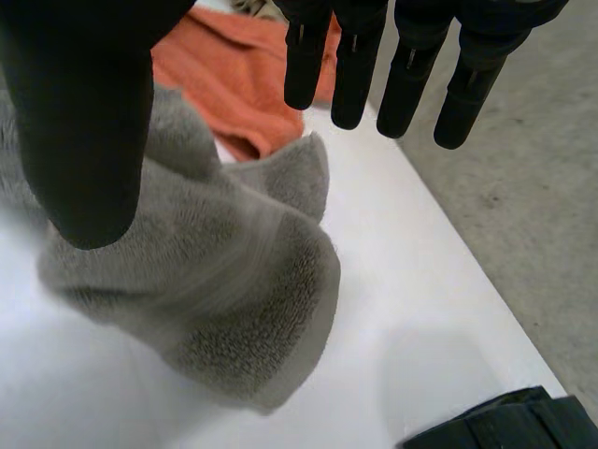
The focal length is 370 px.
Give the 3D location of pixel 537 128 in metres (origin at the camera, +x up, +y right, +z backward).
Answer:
(0.132, 0.346, -0.521)

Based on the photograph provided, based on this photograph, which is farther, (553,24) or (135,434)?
(553,24)

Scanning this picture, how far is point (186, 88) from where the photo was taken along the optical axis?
1.174ft

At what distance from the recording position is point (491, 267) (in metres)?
0.574

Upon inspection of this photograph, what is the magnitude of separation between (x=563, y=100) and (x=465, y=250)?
246 millimetres

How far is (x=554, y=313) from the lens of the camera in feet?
1.706

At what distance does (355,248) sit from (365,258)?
0.051 ft

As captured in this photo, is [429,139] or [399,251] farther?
[429,139]

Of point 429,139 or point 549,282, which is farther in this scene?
point 429,139

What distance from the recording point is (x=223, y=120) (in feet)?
1.182

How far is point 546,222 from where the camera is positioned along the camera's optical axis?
0.520m

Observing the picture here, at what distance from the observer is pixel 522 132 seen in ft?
1.751

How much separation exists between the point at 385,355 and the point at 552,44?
0.492m

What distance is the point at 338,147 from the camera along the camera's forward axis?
1.681 feet

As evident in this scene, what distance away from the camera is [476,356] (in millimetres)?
409

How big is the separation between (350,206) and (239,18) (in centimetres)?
27.3

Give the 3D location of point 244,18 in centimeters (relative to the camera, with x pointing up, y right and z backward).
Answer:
(25.6, -6.5, -46.1)

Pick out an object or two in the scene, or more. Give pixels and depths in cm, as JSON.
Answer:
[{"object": "dark cloth", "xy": [505, 426], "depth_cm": 23.5}]
